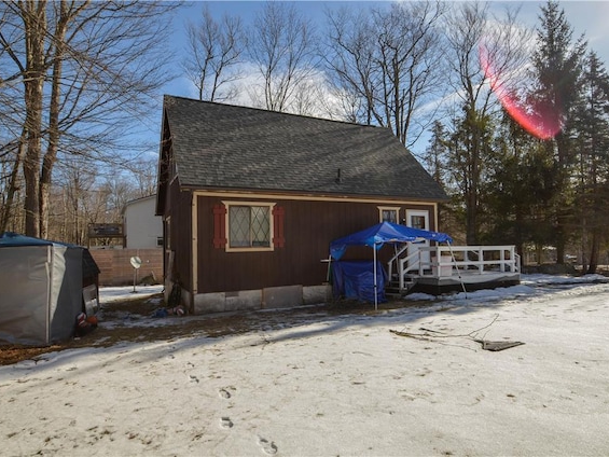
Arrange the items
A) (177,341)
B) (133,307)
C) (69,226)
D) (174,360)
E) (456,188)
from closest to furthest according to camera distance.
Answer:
(174,360)
(177,341)
(133,307)
(456,188)
(69,226)

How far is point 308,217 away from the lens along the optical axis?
452 inches

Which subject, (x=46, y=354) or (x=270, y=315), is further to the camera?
(x=270, y=315)

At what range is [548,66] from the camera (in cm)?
2197

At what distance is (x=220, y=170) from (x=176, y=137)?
185cm

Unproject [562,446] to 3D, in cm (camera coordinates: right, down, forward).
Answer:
(194, 164, 297)

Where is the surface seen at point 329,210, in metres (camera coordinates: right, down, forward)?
(0.74, -0.53, 11.79)

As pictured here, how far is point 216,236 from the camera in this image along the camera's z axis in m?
10.2

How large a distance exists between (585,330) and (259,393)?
5.80 meters

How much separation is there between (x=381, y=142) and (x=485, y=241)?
893cm

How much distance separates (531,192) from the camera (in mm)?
19151

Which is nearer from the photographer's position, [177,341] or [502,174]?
[177,341]

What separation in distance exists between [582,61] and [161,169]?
22643 mm

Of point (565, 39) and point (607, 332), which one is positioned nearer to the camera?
point (607, 332)

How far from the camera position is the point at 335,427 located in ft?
11.2

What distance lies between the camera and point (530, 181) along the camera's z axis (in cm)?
1897

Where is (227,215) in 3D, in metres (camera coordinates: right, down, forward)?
(-1.99, -0.35, 10.42)

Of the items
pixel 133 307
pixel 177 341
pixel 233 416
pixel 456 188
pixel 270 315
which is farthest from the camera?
pixel 456 188

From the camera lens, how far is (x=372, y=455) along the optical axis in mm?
2949

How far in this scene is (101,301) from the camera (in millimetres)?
13450

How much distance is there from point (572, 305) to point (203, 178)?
953 centimetres

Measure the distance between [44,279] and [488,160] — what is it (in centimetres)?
2083

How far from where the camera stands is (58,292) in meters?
7.30
